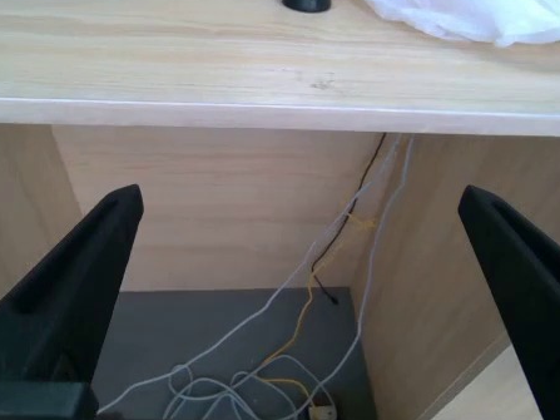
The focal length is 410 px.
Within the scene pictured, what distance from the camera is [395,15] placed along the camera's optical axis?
39.7 centimetres

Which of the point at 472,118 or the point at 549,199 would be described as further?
the point at 549,199

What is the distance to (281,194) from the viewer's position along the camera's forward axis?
99.4cm

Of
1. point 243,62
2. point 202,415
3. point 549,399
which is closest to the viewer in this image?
point 549,399

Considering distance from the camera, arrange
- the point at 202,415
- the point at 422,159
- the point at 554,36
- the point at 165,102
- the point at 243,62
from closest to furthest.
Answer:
the point at 165,102 → the point at 243,62 → the point at 554,36 → the point at 422,159 → the point at 202,415

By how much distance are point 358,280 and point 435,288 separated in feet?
1.379

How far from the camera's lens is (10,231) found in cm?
64.2

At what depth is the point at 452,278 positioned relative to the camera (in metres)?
0.747

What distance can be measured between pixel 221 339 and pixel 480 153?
2.752 feet

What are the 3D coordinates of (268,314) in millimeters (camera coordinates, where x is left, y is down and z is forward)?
(37, 313, 1223)

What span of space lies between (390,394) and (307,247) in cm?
42.5

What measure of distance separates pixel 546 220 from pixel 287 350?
80.4 centimetres

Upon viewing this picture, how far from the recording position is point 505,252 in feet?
0.371

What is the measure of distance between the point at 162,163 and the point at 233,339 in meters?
0.559

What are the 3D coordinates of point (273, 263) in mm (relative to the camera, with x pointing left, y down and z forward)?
(21, 159, 1193)

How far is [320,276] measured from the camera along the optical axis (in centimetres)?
125.7

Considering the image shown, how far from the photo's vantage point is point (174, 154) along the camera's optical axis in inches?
34.60

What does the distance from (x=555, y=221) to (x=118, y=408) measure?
104.4 cm

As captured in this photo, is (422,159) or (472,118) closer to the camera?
(472,118)

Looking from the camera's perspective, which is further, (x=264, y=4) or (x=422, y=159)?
(x=422, y=159)

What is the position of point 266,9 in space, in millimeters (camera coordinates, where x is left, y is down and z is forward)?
(14, -190, 392)

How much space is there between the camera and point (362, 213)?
1.060 metres

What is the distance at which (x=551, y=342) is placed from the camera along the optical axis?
3.63 inches
